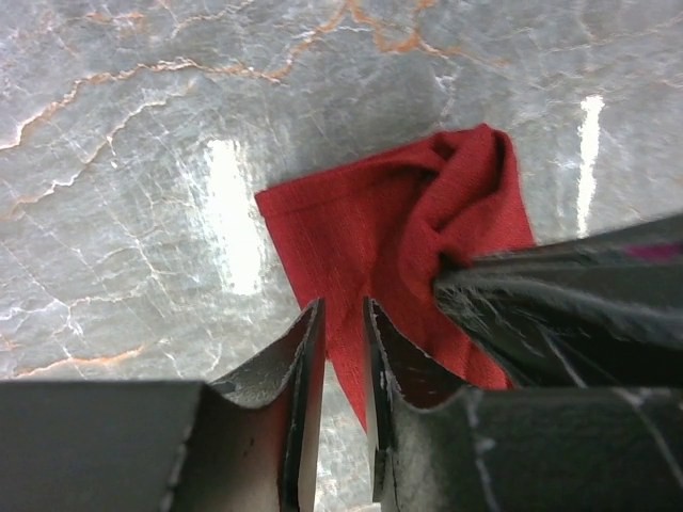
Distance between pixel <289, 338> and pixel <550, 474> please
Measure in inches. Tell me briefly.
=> The straight-line distance between pixel <289, 338> and pixel <550, 474> is 3.2 in.
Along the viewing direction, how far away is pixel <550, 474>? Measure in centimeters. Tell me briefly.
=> Looking through the camera, pixel <550, 474> is about 3.0 cm away.
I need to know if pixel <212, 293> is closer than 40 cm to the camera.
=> yep
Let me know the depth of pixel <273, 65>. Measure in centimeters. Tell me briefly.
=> Relative to the camera, pixel <273, 65> sits at a depth of 15.2 cm.
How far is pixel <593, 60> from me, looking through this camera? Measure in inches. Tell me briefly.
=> Measured from the camera, pixel <593, 60> is 6.3 in away.
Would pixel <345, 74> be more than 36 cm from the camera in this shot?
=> nope
